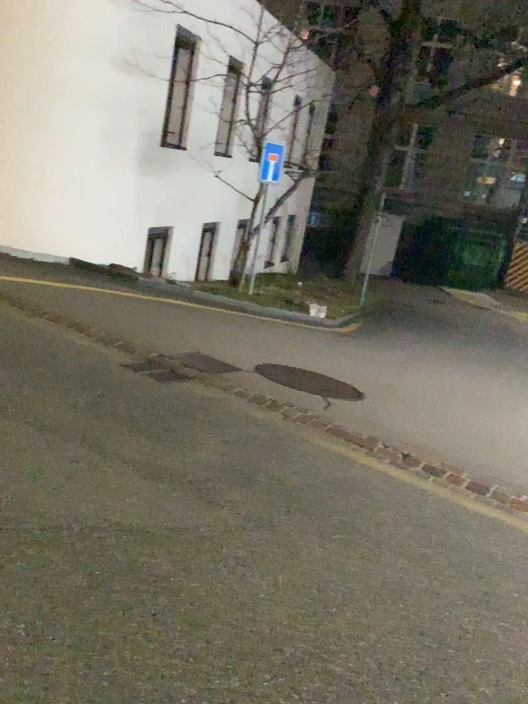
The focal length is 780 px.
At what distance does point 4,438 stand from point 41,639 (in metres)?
1.70

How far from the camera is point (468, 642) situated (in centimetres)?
312

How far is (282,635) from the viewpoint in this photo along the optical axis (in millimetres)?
2860

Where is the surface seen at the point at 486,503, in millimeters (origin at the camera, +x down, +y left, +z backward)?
(937, -1372, -4793)

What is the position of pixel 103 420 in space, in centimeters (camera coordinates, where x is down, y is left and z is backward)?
(41, 97, -463)

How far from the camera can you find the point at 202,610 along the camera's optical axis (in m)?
2.91

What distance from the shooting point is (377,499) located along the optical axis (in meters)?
4.46

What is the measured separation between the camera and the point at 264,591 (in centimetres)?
314

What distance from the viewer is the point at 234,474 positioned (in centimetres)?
429

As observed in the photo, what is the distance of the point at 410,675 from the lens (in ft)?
9.19

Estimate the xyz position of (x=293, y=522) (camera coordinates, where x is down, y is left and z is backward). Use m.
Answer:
(0.85, -0.15, -3.87)

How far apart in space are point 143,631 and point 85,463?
56.0 inches

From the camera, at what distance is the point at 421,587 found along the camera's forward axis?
3.50 meters

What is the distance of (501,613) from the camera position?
11.3 feet
